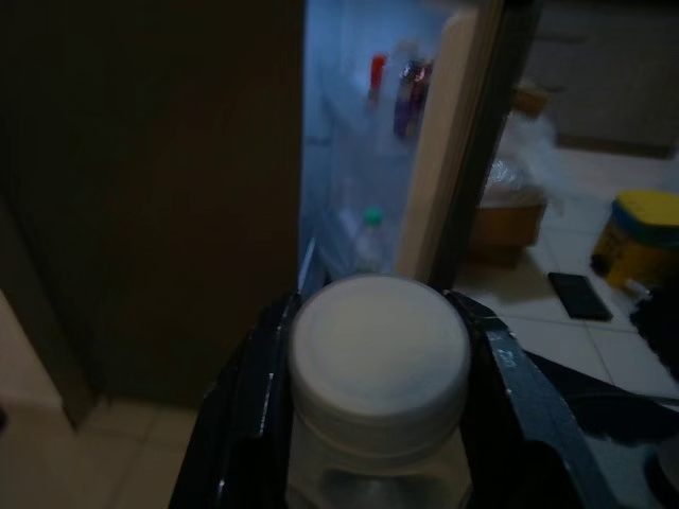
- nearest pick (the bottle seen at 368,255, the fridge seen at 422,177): the fridge
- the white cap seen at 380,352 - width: 3.3 centimeters
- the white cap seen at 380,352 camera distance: 8.1 centimeters
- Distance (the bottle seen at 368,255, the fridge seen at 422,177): 39.5 centimeters
